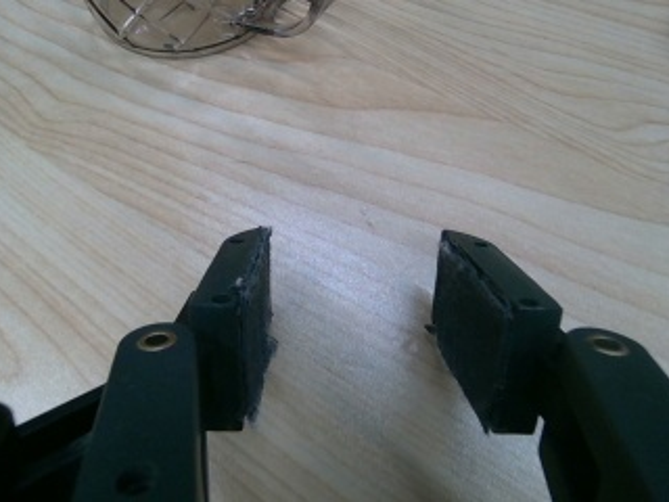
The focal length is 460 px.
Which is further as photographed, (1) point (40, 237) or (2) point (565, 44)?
(2) point (565, 44)

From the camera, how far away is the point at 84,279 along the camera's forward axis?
0.11m

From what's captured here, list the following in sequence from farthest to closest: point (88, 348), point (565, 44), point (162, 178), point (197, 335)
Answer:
1. point (565, 44)
2. point (162, 178)
3. point (88, 348)
4. point (197, 335)

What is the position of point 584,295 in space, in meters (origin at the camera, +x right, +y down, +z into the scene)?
(0.062, 0.011, 0.114)

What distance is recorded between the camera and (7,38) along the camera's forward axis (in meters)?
0.16

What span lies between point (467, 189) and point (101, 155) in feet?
0.35

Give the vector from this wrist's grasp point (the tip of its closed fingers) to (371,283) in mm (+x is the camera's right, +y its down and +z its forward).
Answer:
(5, 2, 2)

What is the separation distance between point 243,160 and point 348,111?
0.120ft

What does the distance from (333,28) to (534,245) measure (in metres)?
0.10

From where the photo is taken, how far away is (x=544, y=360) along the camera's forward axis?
0.232ft

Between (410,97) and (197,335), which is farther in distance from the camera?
(410,97)

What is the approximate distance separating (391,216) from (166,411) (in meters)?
0.08

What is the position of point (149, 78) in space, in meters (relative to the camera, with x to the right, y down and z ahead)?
(-0.061, -0.057, 0.148)

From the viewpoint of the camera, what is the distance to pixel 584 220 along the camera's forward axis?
0.12 meters

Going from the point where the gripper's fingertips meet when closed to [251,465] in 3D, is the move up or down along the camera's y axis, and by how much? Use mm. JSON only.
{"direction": "down", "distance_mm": 38}

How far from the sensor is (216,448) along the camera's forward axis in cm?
9.5

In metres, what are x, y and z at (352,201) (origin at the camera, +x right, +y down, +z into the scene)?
(0.005, -0.014, 0.126)

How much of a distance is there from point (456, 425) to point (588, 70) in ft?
0.42

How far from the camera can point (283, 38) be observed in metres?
0.16

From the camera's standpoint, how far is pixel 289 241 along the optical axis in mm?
119

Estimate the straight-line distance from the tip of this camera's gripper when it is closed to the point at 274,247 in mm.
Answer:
22

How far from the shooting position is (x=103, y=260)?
11.5cm

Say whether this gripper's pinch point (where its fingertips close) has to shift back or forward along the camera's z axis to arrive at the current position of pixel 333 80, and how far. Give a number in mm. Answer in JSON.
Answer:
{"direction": "forward", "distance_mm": 36}

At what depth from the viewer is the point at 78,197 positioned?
12.5 centimetres

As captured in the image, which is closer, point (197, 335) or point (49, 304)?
point (197, 335)

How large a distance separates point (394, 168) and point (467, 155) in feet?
0.07

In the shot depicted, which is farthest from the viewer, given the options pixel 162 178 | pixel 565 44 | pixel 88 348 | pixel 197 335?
pixel 565 44
